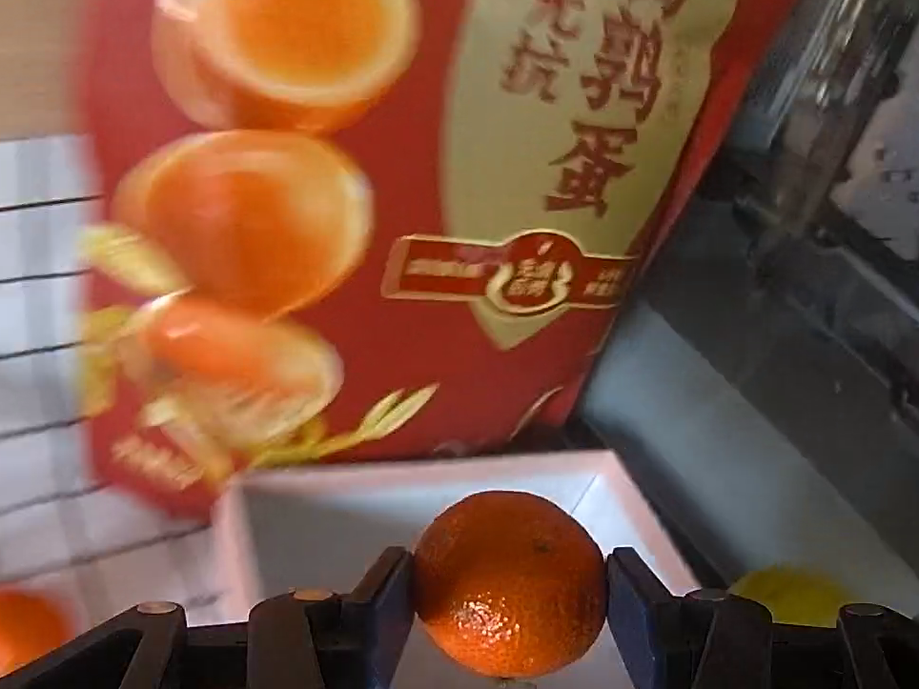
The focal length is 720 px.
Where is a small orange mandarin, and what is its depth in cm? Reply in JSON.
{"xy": [513, 574], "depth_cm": 13.1}
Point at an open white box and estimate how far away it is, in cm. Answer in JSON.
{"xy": [332, 526], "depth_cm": 32.0}
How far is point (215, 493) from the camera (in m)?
0.31
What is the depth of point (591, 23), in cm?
23.7
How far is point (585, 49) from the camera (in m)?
0.24
